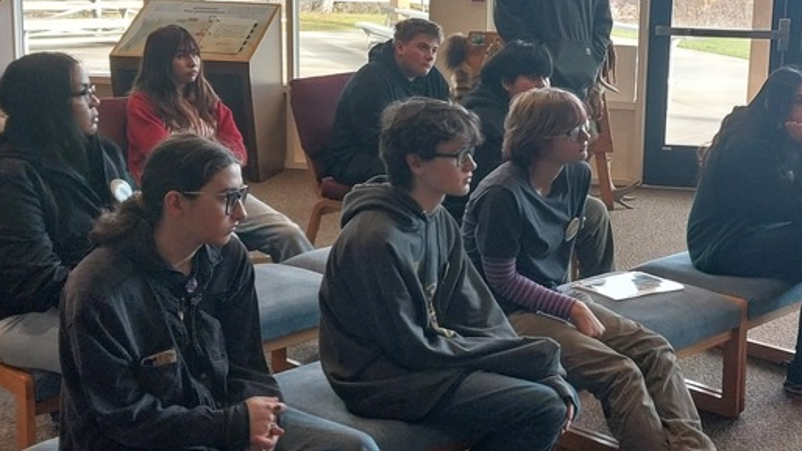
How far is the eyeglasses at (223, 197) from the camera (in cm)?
240.0
